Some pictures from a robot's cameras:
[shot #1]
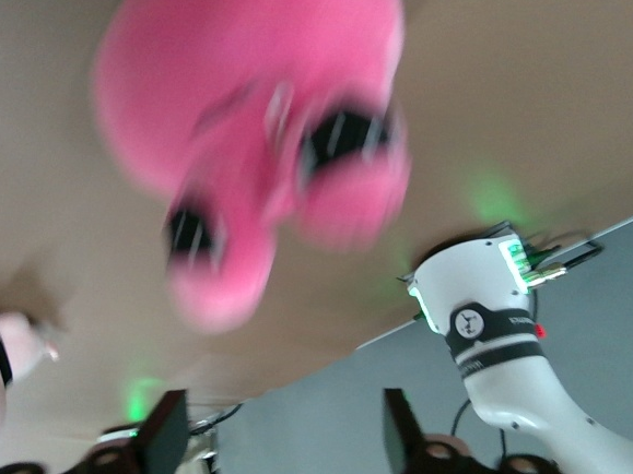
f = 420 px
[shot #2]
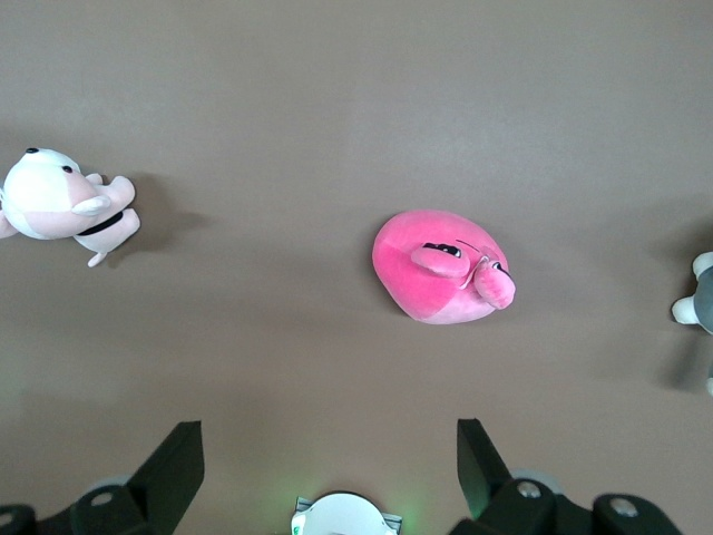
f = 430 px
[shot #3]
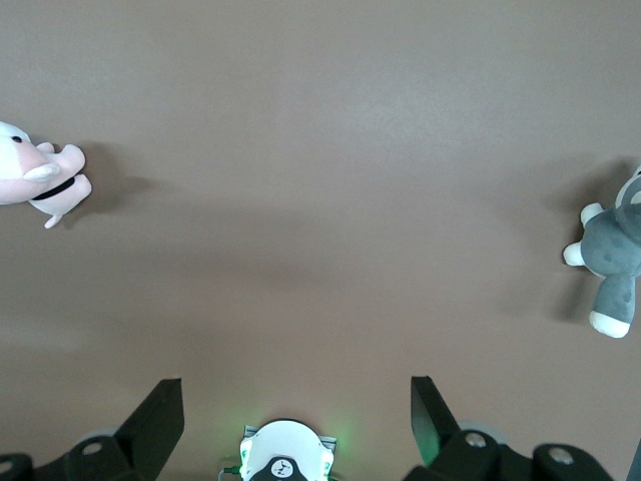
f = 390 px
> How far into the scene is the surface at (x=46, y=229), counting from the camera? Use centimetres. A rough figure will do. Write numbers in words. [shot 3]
seventy centimetres
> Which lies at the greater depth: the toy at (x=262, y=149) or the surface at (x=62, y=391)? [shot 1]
the surface at (x=62, y=391)
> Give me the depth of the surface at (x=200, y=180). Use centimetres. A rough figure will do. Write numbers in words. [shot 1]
eighteen centimetres
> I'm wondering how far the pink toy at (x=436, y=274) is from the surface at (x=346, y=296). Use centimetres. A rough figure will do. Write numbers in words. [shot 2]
twenty-one centimetres
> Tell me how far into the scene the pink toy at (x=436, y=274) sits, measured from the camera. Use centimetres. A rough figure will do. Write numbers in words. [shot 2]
fifty centimetres
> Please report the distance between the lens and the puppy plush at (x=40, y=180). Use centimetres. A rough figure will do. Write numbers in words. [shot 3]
fifty-five centimetres
